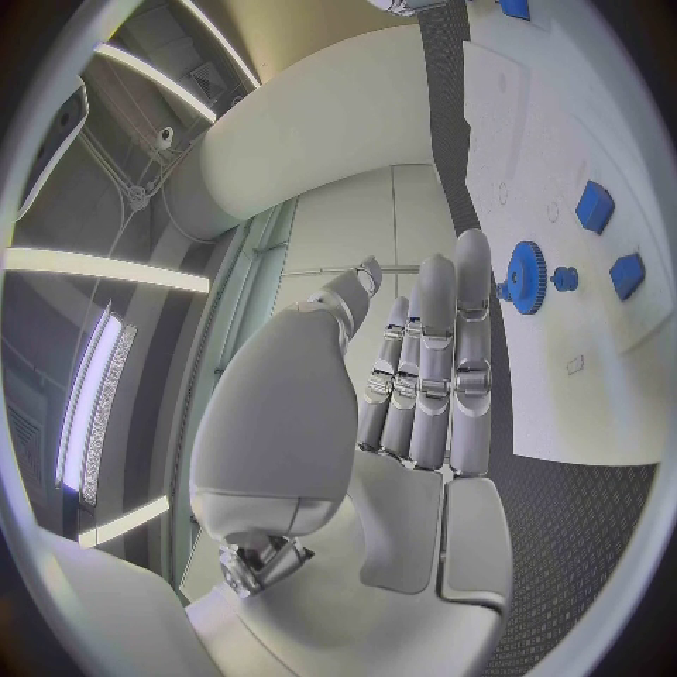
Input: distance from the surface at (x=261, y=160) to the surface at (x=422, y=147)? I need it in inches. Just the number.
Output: 44
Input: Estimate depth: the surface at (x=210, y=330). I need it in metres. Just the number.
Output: 1.66
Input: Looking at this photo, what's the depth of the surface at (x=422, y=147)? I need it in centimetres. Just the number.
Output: 98
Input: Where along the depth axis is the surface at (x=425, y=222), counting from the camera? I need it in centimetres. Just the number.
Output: 121
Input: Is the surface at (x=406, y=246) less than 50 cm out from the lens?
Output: No
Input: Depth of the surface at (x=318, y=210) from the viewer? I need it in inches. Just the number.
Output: 62
